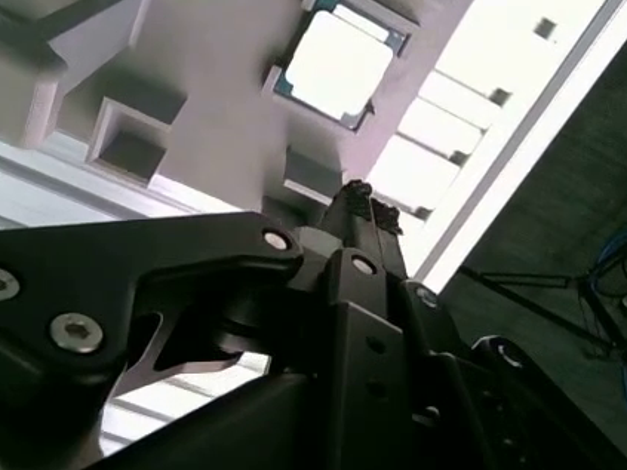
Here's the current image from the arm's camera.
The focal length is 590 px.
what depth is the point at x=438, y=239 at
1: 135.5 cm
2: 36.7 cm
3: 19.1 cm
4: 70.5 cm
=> 2
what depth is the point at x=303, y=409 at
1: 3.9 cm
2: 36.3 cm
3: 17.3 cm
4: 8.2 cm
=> 4
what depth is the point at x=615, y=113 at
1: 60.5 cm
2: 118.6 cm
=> 2
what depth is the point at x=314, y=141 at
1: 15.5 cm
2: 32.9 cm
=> 2
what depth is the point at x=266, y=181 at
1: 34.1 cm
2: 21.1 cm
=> 1
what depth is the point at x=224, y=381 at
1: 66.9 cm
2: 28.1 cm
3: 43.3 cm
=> 3
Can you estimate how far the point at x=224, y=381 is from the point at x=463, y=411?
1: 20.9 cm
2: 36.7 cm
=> 2
